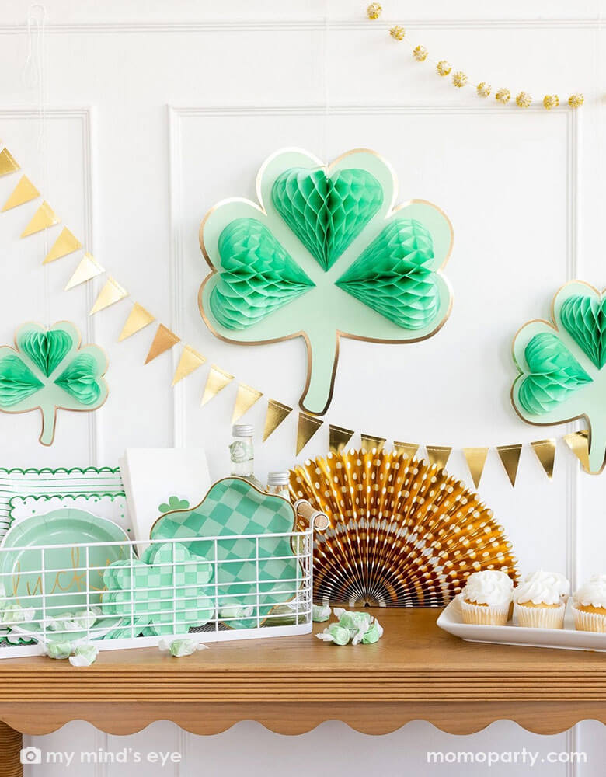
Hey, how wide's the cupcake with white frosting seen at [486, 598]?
0.07 metres
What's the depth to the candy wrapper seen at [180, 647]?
1.48 metres
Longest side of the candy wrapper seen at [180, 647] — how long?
0.07 metres
